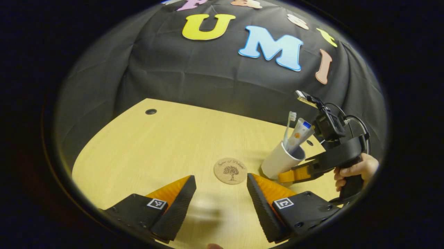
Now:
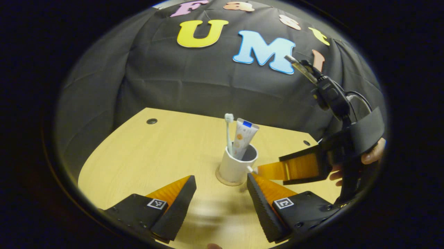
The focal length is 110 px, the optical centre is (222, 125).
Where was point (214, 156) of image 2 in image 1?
[213, 150]
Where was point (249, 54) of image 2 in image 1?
[256, 49]
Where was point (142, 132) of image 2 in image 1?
[140, 122]
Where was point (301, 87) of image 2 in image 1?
[307, 85]
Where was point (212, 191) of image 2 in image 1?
[212, 188]
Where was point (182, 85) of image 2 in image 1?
[185, 77]
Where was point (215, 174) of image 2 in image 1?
[213, 169]
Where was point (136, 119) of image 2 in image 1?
[135, 109]
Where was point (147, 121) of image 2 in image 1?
[146, 112]
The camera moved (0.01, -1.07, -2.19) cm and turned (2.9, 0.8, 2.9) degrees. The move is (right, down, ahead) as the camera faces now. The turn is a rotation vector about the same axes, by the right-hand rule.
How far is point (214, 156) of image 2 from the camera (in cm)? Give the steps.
Same point in image 1: (213, 150)
Lens distortion: too large to triangulate
Depth by eye ≈ 37.3 cm
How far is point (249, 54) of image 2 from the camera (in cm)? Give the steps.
Same point in image 1: (256, 49)
Lens distortion: too large to triangulate
Depth by eye ≈ 57.7 cm
